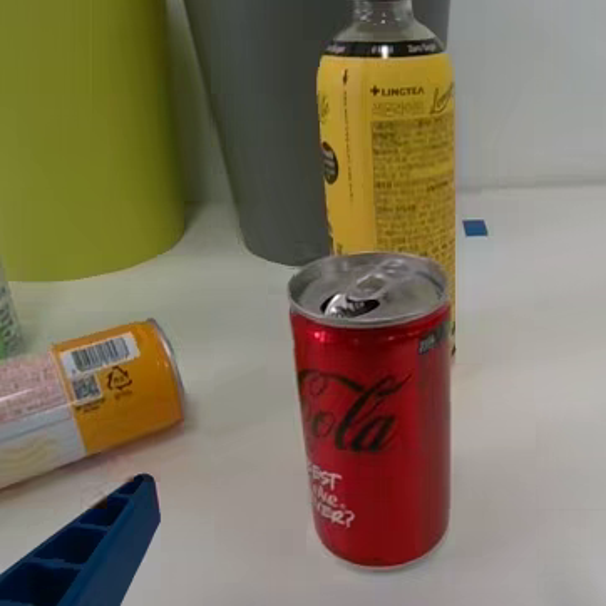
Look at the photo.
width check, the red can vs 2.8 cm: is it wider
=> Yes
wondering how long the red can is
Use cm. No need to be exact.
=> Roughly 11 cm
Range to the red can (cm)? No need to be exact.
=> Roughly 20 cm
